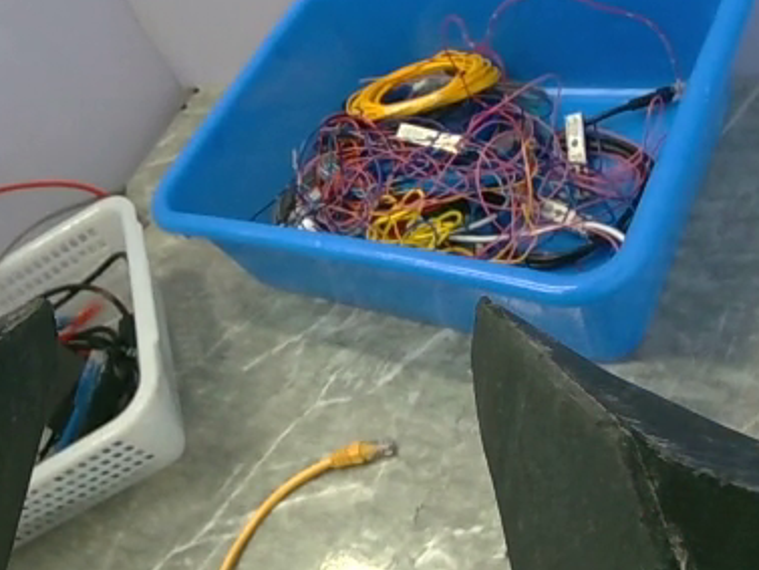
Input: from the fingertips, is the white perforated basket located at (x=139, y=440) under 7 inches away
Write 1 for yes and 0 for no.
Output: 0
